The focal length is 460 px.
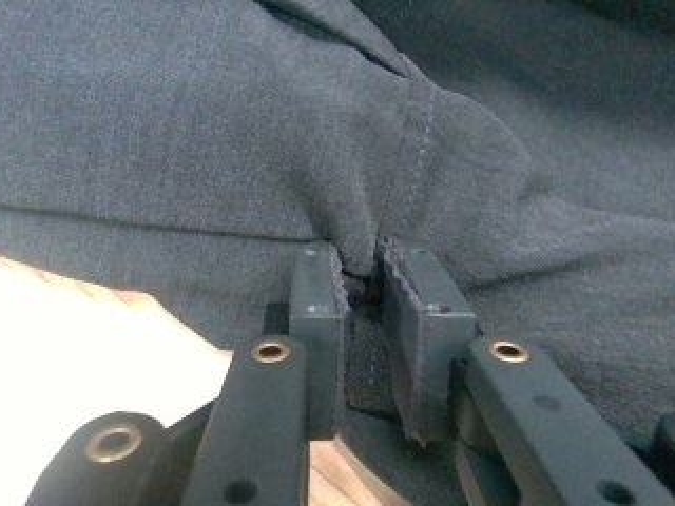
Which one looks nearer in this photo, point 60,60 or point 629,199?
point 60,60

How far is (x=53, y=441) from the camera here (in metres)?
0.109

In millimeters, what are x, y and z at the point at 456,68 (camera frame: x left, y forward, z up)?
(-38, 148, 59)

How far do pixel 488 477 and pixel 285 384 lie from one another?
31mm

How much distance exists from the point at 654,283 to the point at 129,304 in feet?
0.394

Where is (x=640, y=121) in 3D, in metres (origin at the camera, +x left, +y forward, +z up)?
(-0.093, 0.143, 0.041)

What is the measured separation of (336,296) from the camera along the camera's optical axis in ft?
0.270

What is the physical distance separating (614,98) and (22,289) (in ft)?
0.582

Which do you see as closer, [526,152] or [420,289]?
[420,289]

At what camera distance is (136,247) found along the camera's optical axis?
108 mm

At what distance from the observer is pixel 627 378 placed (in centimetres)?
9.5

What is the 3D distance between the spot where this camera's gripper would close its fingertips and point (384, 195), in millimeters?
23

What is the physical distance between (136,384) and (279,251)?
51 millimetres

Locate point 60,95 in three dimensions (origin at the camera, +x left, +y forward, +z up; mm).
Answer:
(66, 105, 37)

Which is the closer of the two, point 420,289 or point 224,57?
point 420,289

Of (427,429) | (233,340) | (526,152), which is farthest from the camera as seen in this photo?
(526,152)

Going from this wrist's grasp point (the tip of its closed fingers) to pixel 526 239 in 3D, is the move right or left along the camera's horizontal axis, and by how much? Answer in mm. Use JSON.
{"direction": "right", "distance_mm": 41}

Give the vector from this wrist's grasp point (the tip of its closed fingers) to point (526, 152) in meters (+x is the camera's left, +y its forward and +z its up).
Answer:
(-0.046, 0.011, 0.033)

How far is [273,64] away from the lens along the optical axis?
11.3cm

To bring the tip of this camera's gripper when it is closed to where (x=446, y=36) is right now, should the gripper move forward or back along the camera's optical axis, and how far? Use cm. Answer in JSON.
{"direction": "forward", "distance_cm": 3.6}

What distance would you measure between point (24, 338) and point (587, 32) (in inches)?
7.60

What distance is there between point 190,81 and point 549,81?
4.35 inches

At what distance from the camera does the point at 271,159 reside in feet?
0.352

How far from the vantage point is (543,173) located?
0.432 feet

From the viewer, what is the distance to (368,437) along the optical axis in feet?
0.301

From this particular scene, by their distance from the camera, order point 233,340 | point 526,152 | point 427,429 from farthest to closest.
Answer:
1. point 526,152
2. point 233,340
3. point 427,429

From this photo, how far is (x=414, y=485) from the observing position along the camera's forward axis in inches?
3.49
